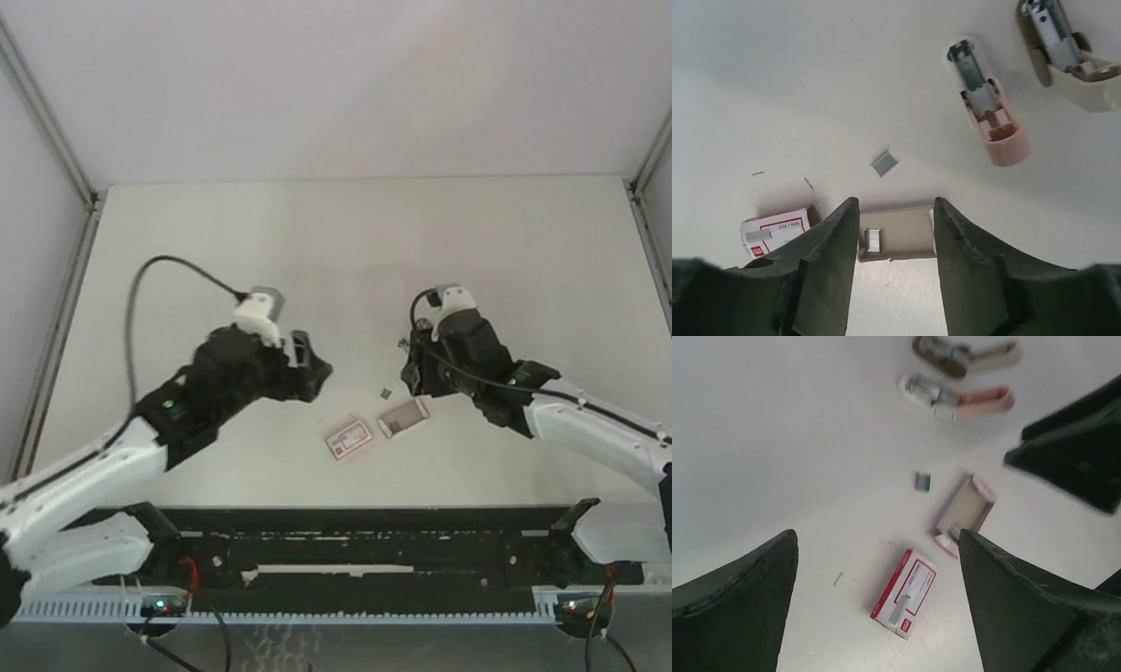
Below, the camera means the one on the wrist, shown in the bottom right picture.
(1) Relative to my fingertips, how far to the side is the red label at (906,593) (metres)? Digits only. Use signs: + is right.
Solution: 0.022
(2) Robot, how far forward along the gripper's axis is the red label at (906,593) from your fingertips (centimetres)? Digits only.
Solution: 3.5
